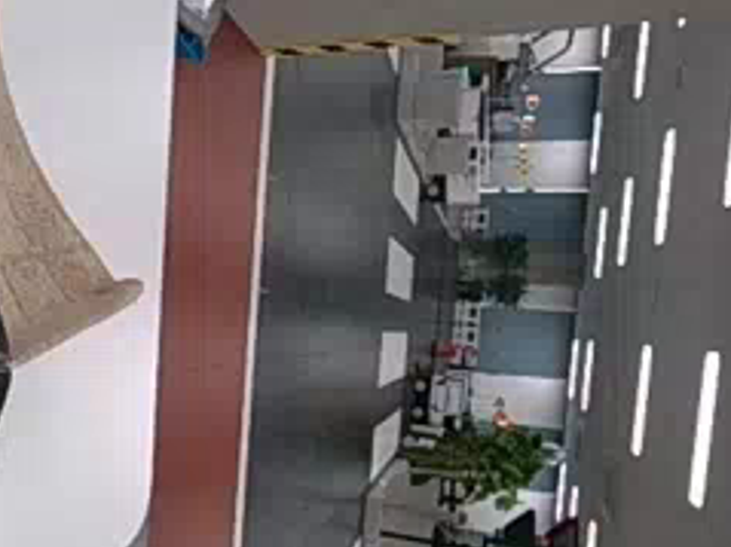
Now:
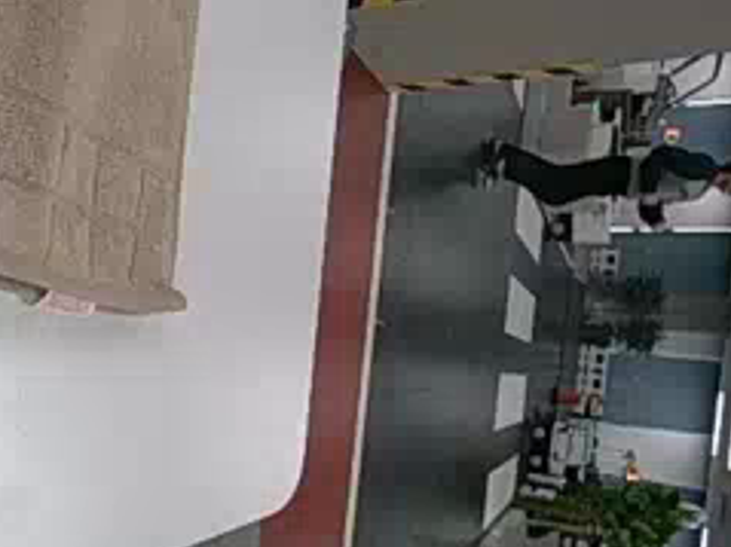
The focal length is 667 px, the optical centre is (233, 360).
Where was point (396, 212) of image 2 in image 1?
[276, 176]
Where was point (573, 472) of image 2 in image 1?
[450, 421]
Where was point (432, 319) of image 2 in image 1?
[316, 283]
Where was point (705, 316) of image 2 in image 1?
[562, 271]
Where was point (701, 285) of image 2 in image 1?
[559, 242]
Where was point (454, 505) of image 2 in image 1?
[343, 460]
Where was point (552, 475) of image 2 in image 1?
[432, 425]
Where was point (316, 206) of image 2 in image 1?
[153, 211]
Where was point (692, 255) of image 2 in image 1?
[551, 214]
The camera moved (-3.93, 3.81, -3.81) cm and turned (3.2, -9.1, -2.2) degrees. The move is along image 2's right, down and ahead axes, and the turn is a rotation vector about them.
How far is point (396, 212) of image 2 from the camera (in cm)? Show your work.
In image 1: (276, 176)
Lens distortion: small
With the camera's turn undone = (276, 176) rotated by (-3.2, 9.1, 2.2) degrees = (390, 216)
Parallax in x = 390 − 396 = -6 px, too small to triangulate
Estimated depth ≈ 323.3 cm
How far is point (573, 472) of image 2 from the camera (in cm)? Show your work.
In image 1: (450, 421)
Lens distortion: small
With the camera's turn undone = (450, 421) rotated by (-3.2, 9.1, 2.2) degrees = (573, 475)
Parallax in y = 475 − 472 = 3 px, too small to triangulate
Estimated depth ≈ 847.4 cm
